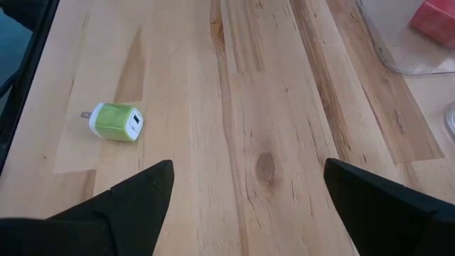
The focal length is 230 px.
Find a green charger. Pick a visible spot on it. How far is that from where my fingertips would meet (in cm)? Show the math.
Where the fingertips would meet: at (254, 167), depth ≈ 10.9 cm
Green charger: at (116, 119), depth ≈ 20.2 cm
Ahead = object depth − fingertip depth = 20.2 − 10.9 = 9.3 cm
Right of the fingertips ≈ -11.2 cm
Down from the fingertips ≈ -2.6 cm
Distance = √(ahead² + right² + down²) = √(9.3² + (-11.2)² + (-2.6)²) = 14.8 cm
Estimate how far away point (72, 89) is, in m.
0.255
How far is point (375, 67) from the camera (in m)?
0.239
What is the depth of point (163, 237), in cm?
18.4
